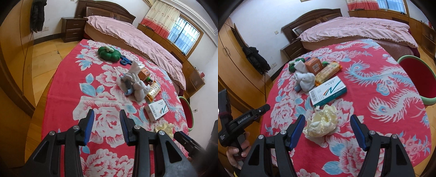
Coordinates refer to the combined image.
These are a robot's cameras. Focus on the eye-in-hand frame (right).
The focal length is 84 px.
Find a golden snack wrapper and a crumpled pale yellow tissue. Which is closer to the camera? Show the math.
Golden snack wrapper: at (328, 71), depth ≈ 24.1 cm
Crumpled pale yellow tissue: at (322, 123), depth ≈ 14.0 cm
Compare the depths: 14.0 < 24.1
Closer to the camera: crumpled pale yellow tissue
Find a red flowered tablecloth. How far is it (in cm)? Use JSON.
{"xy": [374, 122], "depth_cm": 13.7}
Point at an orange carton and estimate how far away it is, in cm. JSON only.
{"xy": [314, 65], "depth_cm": 26.6}
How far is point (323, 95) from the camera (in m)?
0.197
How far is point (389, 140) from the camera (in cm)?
6.1
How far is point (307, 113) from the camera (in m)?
0.207
